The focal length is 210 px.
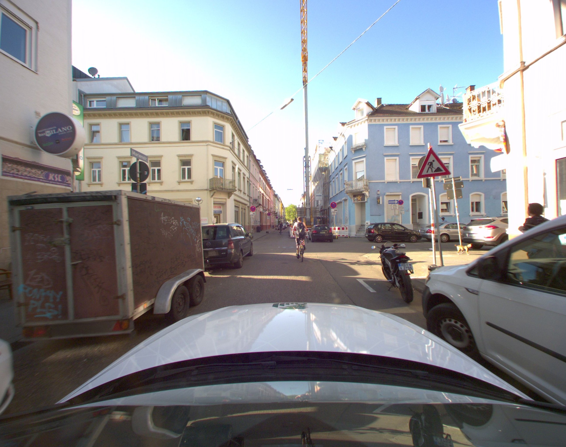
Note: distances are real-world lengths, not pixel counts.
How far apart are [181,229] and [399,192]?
19417 millimetres

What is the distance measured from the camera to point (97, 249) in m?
2.63

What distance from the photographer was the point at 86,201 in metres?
2.59

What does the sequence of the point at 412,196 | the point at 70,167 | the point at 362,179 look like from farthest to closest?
the point at 412,196, the point at 362,179, the point at 70,167

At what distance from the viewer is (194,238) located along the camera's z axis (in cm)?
463

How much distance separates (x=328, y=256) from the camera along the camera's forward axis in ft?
31.4

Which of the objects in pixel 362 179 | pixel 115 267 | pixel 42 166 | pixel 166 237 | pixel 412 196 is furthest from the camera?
pixel 412 196

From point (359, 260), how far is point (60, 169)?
9.95 meters

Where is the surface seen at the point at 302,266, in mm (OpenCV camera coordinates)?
(560, 1535, 7454)

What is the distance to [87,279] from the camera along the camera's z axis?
2627 mm

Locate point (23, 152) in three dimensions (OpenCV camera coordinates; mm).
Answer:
(-5960, -1552, 4788)

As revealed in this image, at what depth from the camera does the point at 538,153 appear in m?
4.98

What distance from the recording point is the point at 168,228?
3616 millimetres

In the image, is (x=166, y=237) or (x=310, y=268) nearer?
(x=166, y=237)

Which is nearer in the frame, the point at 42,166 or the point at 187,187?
the point at 42,166

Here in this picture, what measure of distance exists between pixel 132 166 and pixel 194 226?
317 cm

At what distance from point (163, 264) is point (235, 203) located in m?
20.1

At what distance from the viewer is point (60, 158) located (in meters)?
5.53

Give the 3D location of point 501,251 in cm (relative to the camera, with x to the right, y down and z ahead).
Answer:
(188, 25, 186)

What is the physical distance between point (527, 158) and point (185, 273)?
27.0ft

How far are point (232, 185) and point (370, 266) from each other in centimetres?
1744

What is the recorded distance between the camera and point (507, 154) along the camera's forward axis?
5588 millimetres

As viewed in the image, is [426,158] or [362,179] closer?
[426,158]
